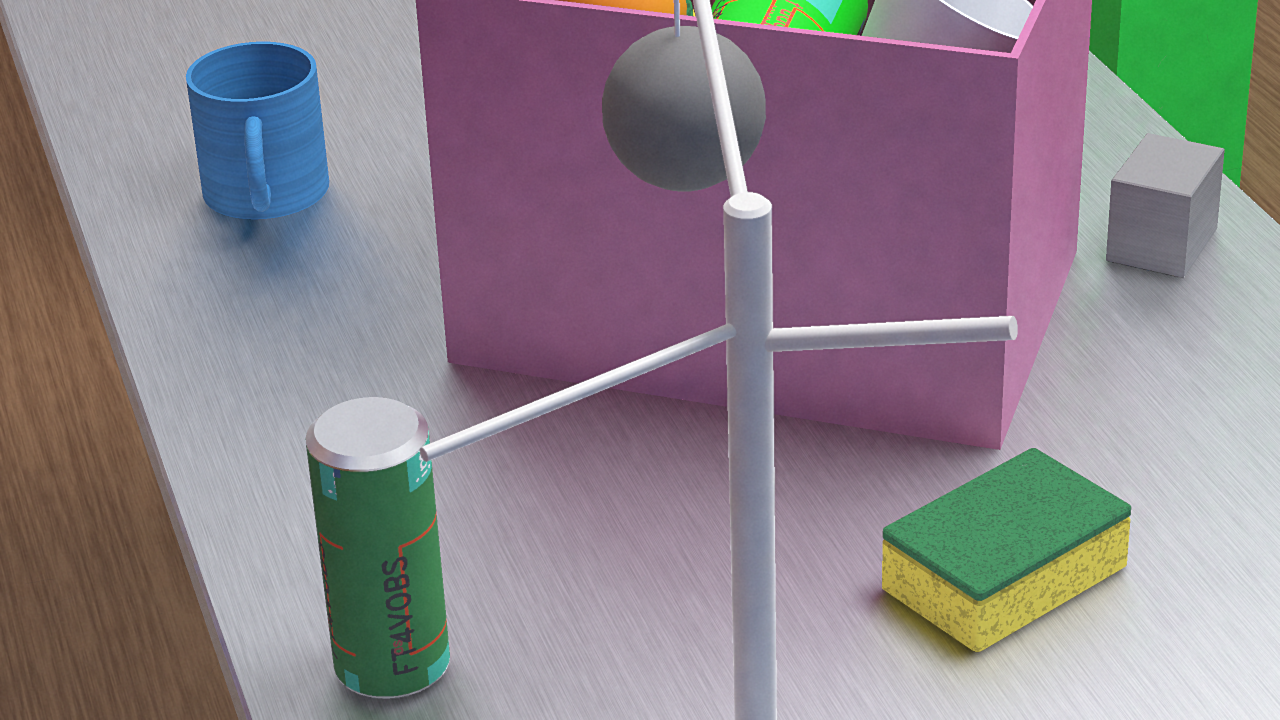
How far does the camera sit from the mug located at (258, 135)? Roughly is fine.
1.5 meters
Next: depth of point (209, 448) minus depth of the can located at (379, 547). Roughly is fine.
0.2 meters
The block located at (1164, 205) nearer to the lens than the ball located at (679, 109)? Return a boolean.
false
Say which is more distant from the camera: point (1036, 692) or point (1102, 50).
point (1102, 50)
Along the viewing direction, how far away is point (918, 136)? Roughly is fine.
1.3 meters
